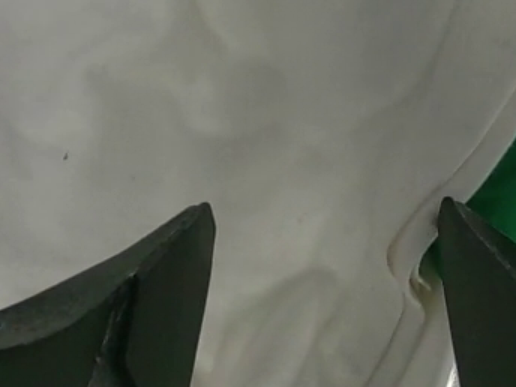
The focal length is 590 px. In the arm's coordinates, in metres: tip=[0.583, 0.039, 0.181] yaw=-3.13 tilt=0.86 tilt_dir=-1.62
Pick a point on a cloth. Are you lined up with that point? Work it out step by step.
Cloth: at (126, 9)
Spot straight below the gripper: (317, 200)
Gap right in the image ≈ -0.056 m
Gap up in the image ≈ 0.058 m
Image right, in the arm's axes = (cos(yaw), sin(yaw)) = (cos(-3.13), sin(-3.13)) = (-1.000, -0.012)
Image up, in the arm's axes = (-sin(yaw), cos(yaw)) = (0.012, -1.000)
Move = gap right × image right + gap up × image up = -0.056 × (-1.000, -0.012) + 0.058 × (0.012, -1.000) = (0.057, -0.057) m
Target = tip + move = (0.583, 0.039) + (0.057, -0.057) = (0.640, -0.018) m
Length of the move = √(0.057² + (-0.057)²) = 0.081 m
Lined up (within 0.02 m)? 0.081 ≥ 0.02, so no
